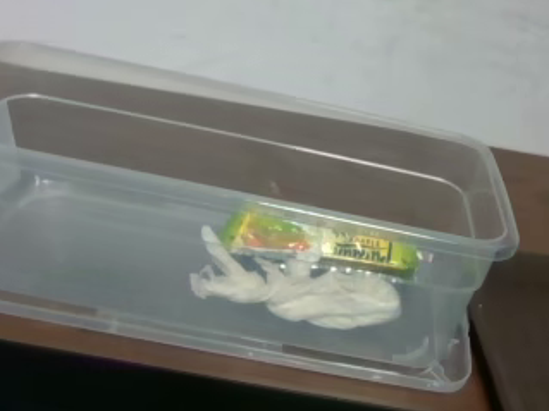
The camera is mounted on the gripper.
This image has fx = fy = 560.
**Could you check if pixel (109,227) is closer to the camera than 20 cm? Write 1 for yes and 0 for no.**
0

**how far pixel (21,245) from pixel (109,227)
Answer in cm.**
~5.3 cm.

**From where the camera sits, does pixel (129,129) lie nearer than pixel (166,327)? Write 1 for yes and 0 for no.**
0

**Which one is closer up, pixel (496,145) or pixel (524,317)?**
Pixel (524,317).

**Estimate how far from the lens pixel (302,152) is. Answer in cm.**
~38.1 cm.

**Checking: how far is pixel (21,245) from my camera right now in cm?**
~30.7 cm.

